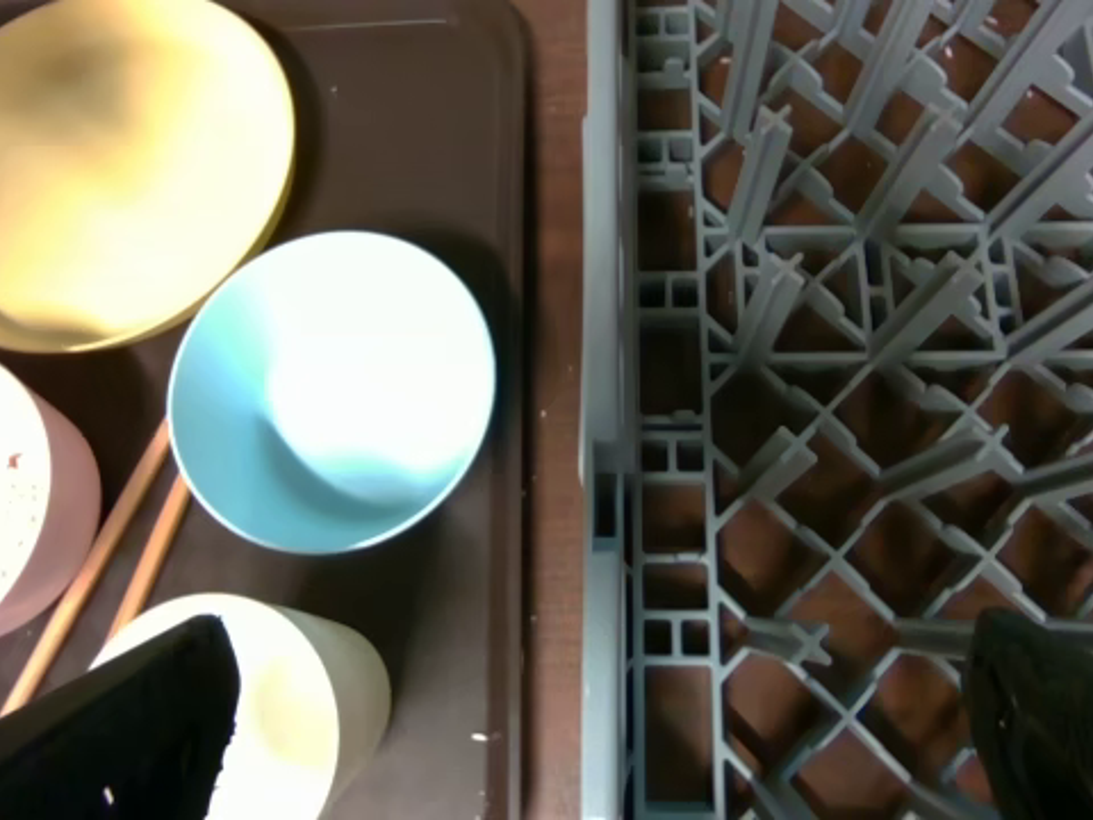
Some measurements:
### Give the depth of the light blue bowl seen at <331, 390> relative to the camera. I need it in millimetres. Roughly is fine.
305 millimetres

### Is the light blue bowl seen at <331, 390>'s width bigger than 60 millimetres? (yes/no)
yes

